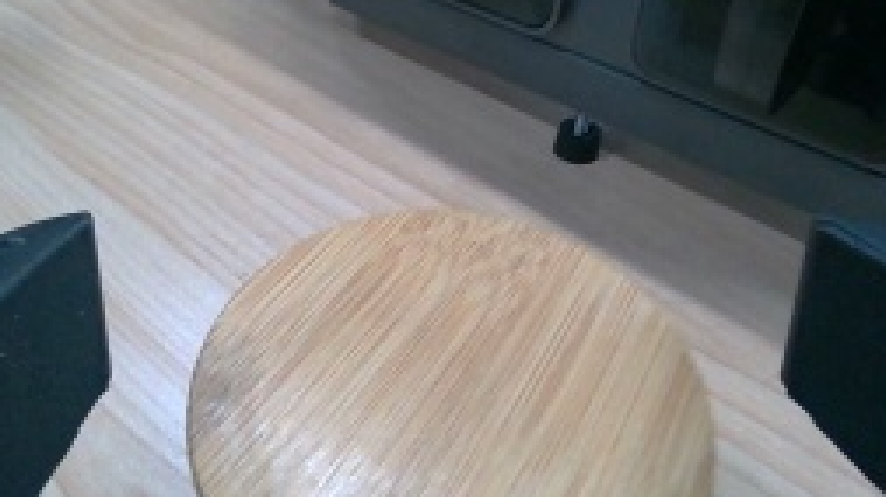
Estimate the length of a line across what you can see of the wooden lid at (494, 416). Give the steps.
Actual size ≈ 6.5 cm
Endpoints: (190, 416), (709, 416)
Apparent size = 709 - 190 = 519 px
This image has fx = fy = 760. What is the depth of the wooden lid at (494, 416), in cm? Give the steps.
Depth = focal length · actual size / apparent size = 760 · 6.5 / 519 = 9.5 cm
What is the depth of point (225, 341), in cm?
10.5
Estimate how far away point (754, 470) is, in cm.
18.4
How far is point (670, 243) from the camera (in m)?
0.244
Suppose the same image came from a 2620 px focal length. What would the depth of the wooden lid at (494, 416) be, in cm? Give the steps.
Depth = focal length · actual size / apparent size = 2620 · 6.5 / 519 = 32.8 cm
